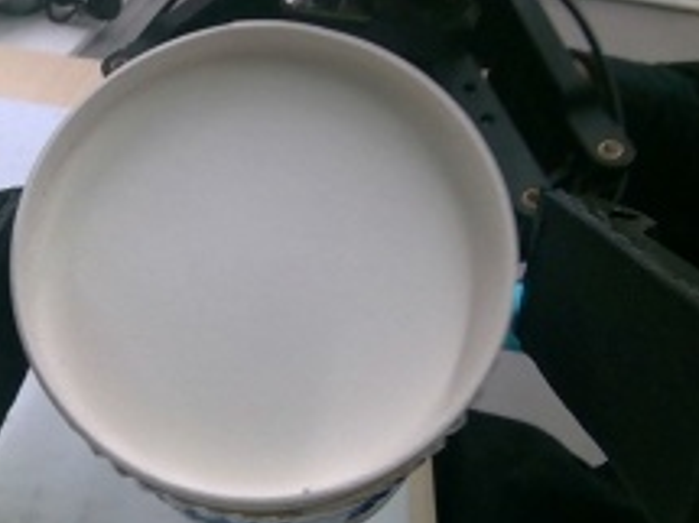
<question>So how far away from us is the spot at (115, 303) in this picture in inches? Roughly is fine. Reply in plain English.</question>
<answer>The camera is 3 inches from the spot at (115, 303).</answer>
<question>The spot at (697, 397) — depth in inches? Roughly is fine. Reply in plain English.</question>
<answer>Roughly 3 inches.</answer>
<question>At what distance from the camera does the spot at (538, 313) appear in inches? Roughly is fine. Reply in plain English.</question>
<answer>The spot at (538, 313) sits about 4 inches away.</answer>
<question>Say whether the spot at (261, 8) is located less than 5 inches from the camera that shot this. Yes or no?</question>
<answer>No.</answer>
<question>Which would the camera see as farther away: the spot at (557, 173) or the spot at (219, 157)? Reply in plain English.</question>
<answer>That's the spot at (557, 173).</answer>
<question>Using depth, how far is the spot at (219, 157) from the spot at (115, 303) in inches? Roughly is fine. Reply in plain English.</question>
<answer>~1 inch</answer>
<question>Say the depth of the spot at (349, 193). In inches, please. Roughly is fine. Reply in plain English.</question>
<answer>I'd say 4 inches.</answer>
